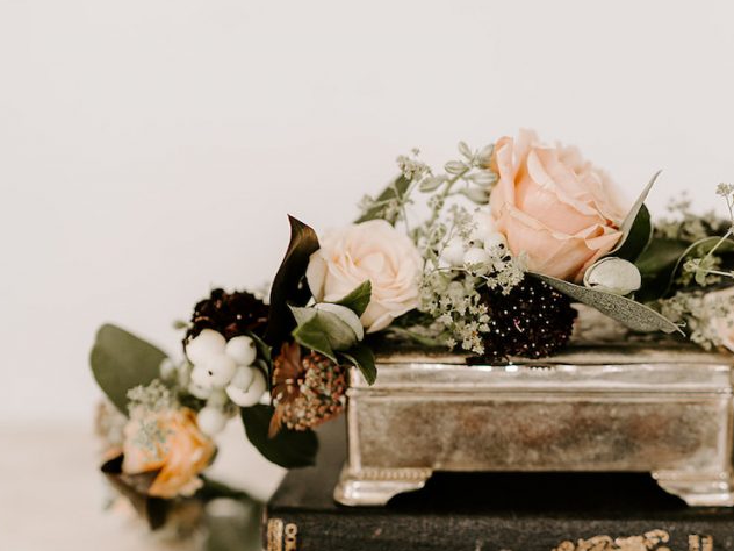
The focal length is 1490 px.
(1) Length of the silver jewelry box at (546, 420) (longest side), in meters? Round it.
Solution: I'd guess 0.13 m.
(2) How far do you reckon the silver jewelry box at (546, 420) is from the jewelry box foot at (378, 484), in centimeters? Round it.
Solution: approx 6 cm
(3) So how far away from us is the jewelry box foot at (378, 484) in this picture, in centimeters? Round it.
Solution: It's roughly 51 cm from the lens.
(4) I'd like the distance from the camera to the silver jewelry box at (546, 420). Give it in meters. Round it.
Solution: It's roughly 0.50 m from the lens.
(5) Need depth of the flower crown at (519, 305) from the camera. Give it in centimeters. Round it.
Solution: 48 cm, roughly.
